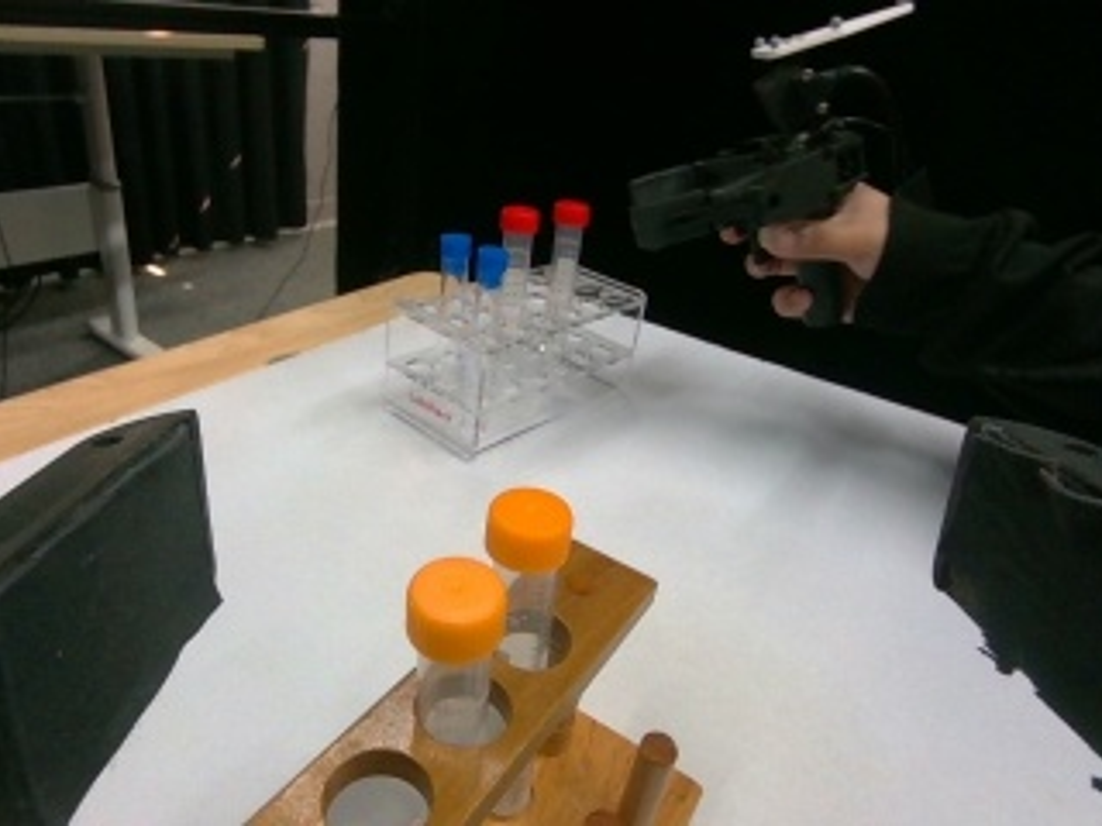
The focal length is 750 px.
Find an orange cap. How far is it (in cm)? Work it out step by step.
Position in the image: (456, 593)
Edges: (456, 559), (456, 662)
Apparent size = 662 - 559 = 103 px
Real size ≈ 2.1 cm
Depth = focal length × real size / apparent size = 750 × 2.1 / 103 = 15.3 cm
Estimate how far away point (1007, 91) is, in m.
0.771
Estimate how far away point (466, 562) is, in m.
0.162
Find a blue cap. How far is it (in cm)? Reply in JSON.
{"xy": [490, 252], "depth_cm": 39.5}
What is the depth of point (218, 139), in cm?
233.4
